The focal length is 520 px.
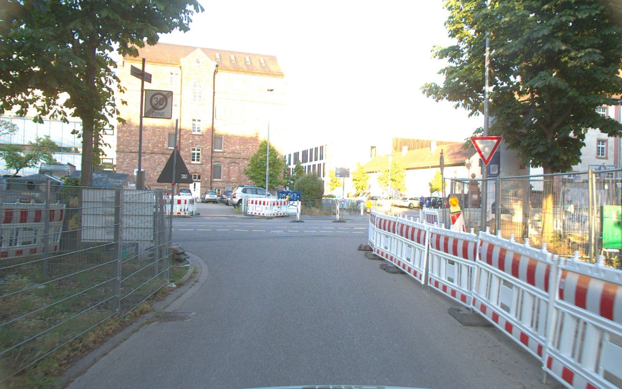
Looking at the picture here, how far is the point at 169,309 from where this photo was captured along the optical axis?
24.5 feet

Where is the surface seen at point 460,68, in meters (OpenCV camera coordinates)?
(4.27, -3.43, 15.41)

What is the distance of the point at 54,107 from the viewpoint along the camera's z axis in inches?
402

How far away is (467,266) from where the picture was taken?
7.43 m

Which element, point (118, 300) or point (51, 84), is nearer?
point (118, 300)

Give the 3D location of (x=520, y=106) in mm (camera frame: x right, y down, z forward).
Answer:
(6121, -2426, 15703)

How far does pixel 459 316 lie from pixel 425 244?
6.94 ft

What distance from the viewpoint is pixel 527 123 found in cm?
1323

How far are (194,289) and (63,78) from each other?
3.91m

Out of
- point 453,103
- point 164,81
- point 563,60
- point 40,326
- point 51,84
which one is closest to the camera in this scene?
point 40,326

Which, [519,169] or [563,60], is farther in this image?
[519,169]

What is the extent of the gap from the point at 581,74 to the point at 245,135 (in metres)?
62.8

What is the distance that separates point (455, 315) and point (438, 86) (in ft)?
32.5

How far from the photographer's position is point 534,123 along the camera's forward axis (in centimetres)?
1352

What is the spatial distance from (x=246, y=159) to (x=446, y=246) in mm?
65714

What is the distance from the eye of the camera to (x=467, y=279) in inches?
293

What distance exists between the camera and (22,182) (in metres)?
11.3

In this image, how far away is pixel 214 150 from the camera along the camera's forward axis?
71.6m

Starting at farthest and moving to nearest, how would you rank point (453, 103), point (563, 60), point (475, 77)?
1. point (453, 103)
2. point (475, 77)
3. point (563, 60)

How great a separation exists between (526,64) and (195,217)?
2175cm

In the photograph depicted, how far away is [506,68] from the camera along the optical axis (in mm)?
15120

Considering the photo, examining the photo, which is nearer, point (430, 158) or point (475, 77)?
point (475, 77)

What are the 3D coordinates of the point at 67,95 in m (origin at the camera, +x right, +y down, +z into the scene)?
(-4.37, -1.60, 9.21)
